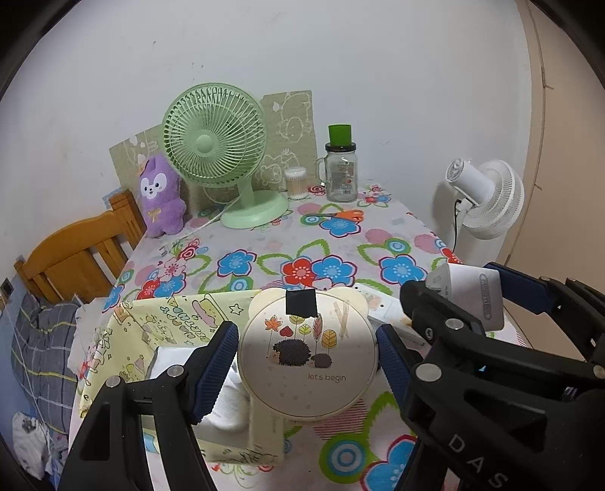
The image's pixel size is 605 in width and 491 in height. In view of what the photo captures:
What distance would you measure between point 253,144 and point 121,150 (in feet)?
1.507

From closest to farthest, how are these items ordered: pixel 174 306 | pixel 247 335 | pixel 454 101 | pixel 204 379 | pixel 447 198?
1. pixel 204 379
2. pixel 247 335
3. pixel 174 306
4. pixel 454 101
5. pixel 447 198

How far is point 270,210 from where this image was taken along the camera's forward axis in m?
0.527

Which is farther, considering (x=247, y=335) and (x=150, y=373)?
(x=150, y=373)

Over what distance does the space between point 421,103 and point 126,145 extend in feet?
2.950

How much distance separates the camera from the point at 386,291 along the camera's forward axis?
329 mm

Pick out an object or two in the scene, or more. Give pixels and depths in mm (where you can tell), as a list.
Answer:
- counter [265,242]: 461 mm
- wall [303,49]
- round case [308,355]: 112 mm

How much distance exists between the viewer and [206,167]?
38.3 centimetres

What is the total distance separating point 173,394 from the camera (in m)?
0.061

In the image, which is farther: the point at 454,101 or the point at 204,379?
the point at 454,101

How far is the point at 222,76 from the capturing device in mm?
419

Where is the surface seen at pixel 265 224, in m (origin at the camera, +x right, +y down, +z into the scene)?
(-0.089, -0.088, 0.515)

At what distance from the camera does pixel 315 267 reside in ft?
1.267

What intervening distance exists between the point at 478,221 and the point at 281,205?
619mm

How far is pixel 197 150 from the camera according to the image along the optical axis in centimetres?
35.1

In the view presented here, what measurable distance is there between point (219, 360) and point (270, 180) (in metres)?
0.616

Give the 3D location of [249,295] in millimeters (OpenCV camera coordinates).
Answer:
(-54, 31, 220)

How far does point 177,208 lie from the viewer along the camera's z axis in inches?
20.71
